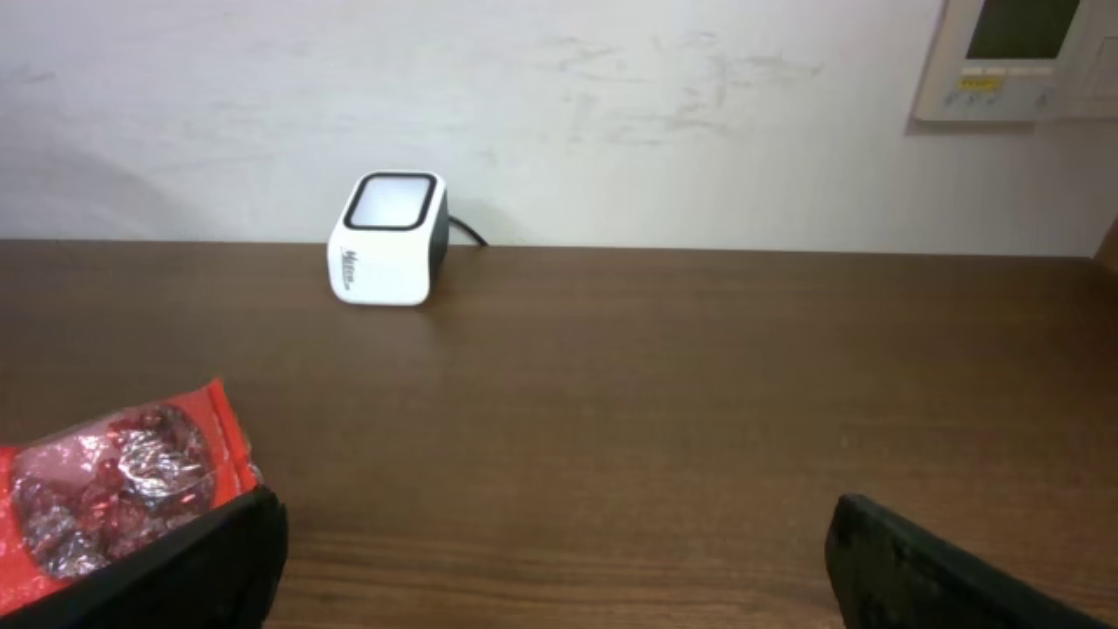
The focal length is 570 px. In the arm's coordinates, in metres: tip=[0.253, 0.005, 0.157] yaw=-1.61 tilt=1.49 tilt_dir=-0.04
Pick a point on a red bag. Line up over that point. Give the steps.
Red bag: at (114, 481)
Going straight down, the gripper lands: below the image
Offset right in the image ≈ -0.207 m
Offset up in the image ≈ 0.124 m
Image right, in the arm's axes = (cos(yaw), sin(yaw)) = (cos(-1.61), sin(-1.61)) = (-0.039, -0.999)
Image up, in the arm's axes = (-sin(yaw), cos(yaw)) = (0.999, -0.039)
Move = offset right × image right + offset up × image up = -0.207 × (-0.039, -0.999) + 0.124 × (0.999, -0.039) = (0.132, 0.202) m
New position = tip + move = (0.253, 0.005) + (0.132, 0.202) = (0.385, 0.207) m
Distance to move = √(0.132² + 0.202²) = 0.241 m
Lined up to begin with (within 0.02 m)? 0.241 ≥ 0.02, so no
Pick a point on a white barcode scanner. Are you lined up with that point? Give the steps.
White barcode scanner: at (386, 250)
Going straight down, the gripper lands: below the image
Offset right in the image ≈ -0.145 m
Offset up in the image ≈ 0.383 m
Image right, in the arm's axes = (cos(yaw), sin(yaw)) = (cos(-1.61), sin(-1.61)) = (-0.039, -0.999)
Image up, in the arm's axes = (-sin(yaw), cos(yaw)) = (0.999, -0.039)
Move = offset right × image right + offset up × image up = -0.145 × (-0.039, -0.999) + 0.383 × (0.999, -0.039) = (0.388, 0.130) m
New position = tip + move = (0.253, 0.005) + (0.388, 0.130) = (0.641, 0.135) m
Distance to move = √(0.388² + 0.130²) = 0.409 m
Lined up (within 0.02 m)? 0.409 ≥ 0.02, so no
